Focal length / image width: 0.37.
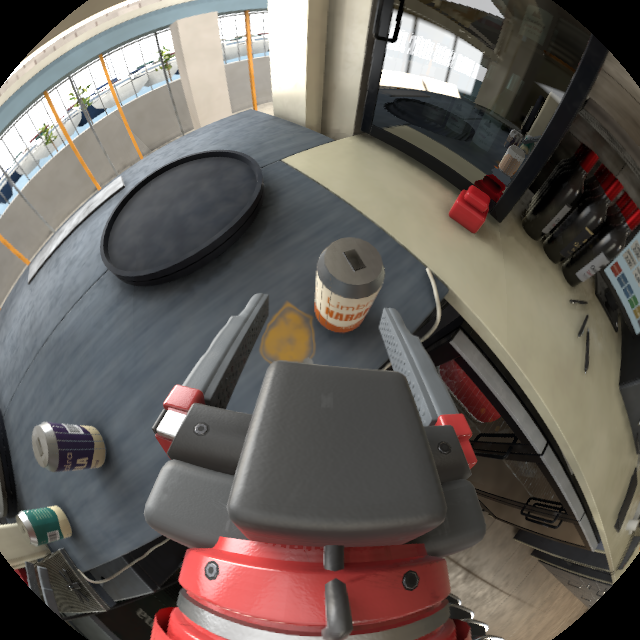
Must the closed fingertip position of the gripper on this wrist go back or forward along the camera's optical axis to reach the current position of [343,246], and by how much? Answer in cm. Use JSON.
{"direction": "forward", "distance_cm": 4.5}

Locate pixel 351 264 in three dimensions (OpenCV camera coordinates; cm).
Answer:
(2.8, -4.9, 20.5)

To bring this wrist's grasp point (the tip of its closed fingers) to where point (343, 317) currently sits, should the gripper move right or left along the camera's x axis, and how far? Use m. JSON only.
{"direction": "right", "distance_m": 0.021}

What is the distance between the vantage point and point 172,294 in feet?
1.033

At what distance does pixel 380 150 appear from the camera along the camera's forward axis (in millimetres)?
491

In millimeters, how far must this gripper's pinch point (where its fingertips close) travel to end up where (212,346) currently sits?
87

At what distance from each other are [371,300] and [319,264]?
0.061 meters

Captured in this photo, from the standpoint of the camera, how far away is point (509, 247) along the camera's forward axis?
1.287ft

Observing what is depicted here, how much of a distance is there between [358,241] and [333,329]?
11.4cm

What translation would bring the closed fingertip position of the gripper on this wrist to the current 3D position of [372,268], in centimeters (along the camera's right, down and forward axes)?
(4.3, -4.0, 3.7)

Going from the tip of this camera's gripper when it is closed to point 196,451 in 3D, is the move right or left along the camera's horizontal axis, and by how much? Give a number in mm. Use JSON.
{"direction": "left", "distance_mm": 34}

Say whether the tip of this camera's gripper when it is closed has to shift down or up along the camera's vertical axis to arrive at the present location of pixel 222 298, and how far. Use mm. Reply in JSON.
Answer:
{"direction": "up", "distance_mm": 24}

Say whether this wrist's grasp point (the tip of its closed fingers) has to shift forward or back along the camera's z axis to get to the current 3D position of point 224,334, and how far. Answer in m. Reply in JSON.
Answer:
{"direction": "back", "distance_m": 0.057}

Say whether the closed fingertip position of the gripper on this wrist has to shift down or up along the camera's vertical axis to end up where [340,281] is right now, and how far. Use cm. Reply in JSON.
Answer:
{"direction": "up", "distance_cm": 2.6}

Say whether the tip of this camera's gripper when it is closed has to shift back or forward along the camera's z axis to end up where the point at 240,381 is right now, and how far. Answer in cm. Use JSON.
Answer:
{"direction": "forward", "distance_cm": 10.6}

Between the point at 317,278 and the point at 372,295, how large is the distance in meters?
0.054

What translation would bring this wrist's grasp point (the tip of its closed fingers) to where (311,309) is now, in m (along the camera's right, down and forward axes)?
(-0.015, -0.008, 0.146)

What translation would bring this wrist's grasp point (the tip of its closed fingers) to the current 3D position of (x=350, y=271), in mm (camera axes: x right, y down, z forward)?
(23, -36, 35)

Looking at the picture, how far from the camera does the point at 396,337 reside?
0.432ft

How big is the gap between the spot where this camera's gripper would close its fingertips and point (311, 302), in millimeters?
152
